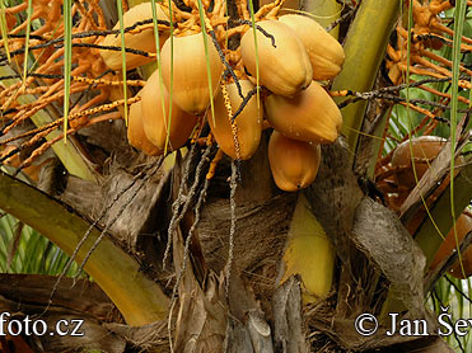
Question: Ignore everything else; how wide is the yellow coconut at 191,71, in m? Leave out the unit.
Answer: 0.15

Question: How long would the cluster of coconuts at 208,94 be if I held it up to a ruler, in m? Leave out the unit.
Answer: 0.60

